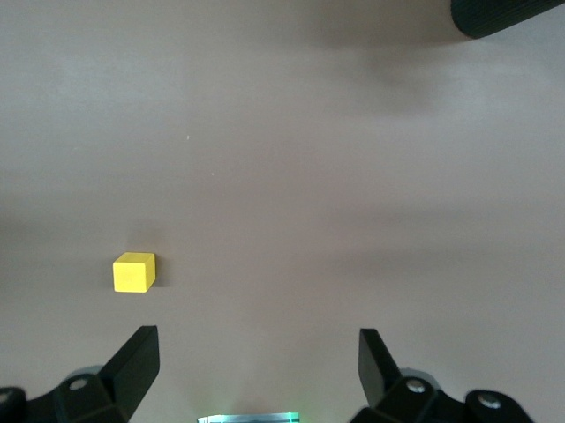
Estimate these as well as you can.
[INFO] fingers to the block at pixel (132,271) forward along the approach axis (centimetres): 36.0
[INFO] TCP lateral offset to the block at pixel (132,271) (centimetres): left by 22.2
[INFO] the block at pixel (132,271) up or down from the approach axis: down
